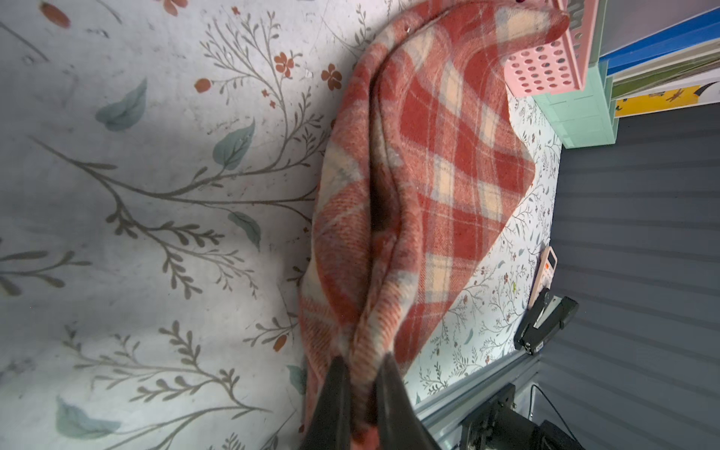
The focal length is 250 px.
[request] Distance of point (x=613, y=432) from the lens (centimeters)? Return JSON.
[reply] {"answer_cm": 52.0}
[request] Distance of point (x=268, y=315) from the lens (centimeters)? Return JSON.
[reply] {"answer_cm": 16.1}
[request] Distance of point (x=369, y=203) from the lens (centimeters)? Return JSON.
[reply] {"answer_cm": 12.7}
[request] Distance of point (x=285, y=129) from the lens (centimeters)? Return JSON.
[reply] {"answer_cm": 15.9}
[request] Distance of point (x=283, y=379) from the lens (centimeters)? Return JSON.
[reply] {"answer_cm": 17.2}
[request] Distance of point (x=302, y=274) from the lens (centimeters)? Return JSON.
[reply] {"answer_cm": 17.5}
